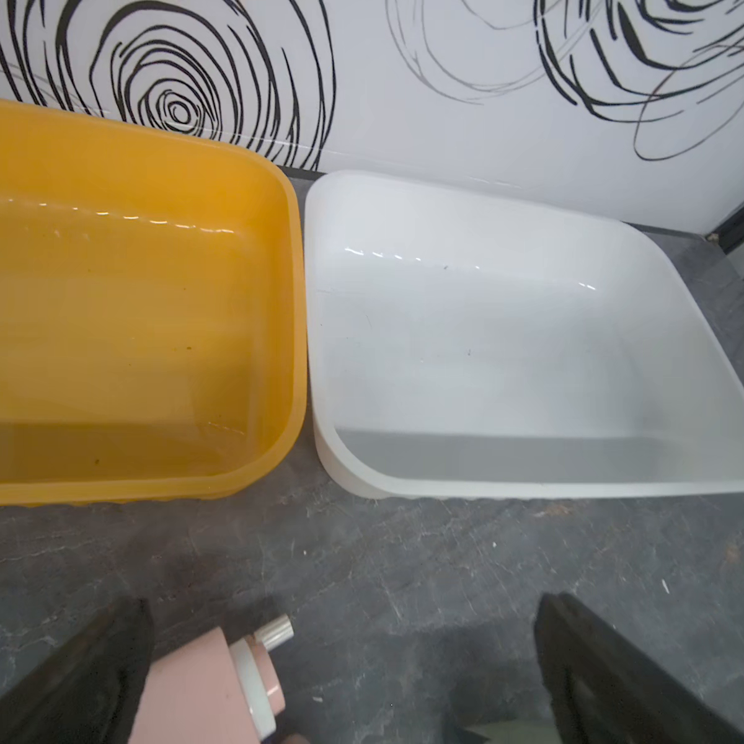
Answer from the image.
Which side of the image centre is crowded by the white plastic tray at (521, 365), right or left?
Right.
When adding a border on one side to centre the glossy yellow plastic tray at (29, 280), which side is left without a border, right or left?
Right.
